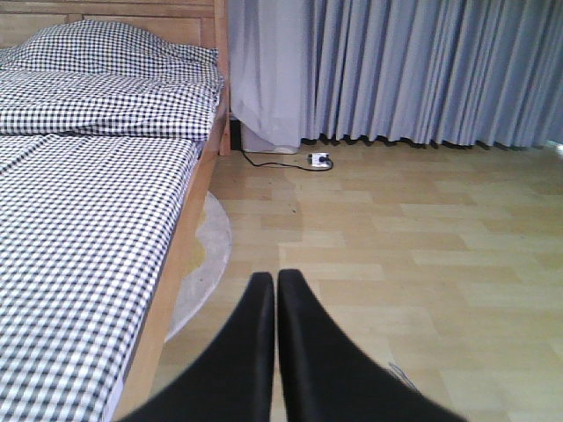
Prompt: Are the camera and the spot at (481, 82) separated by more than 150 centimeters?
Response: Yes.

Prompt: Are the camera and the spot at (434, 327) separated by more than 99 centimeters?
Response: Yes.

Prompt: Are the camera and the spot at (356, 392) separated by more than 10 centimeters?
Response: No.

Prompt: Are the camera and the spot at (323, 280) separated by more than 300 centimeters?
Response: No.

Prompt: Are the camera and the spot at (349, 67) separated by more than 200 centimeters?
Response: Yes.

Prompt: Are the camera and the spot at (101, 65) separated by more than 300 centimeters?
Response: No.

